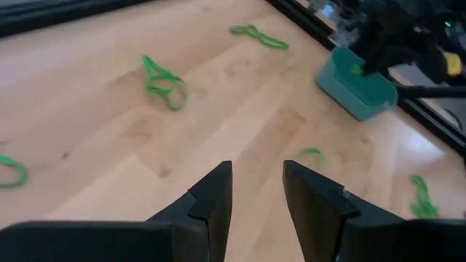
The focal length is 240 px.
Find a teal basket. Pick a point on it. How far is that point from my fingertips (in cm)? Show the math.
Where the fingertips would meet: pixel (256, 174), depth ≈ 11.0 cm
Teal basket: pixel (366, 94), depth ≈ 51.6 cm
Forward = object depth - fingertip depth = 51.6 - 11.0 = 40.6 cm
Right of the fingertips ≈ 27.9 cm
Down from the fingertips ≈ -10.4 cm
Total distance = √(forward² + right² + down²) = √(40.6² + 27.9² + (-10.4)²) = 50.3 cm
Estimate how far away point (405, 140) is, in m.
0.509
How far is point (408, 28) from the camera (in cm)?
34.9
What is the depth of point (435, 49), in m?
0.357
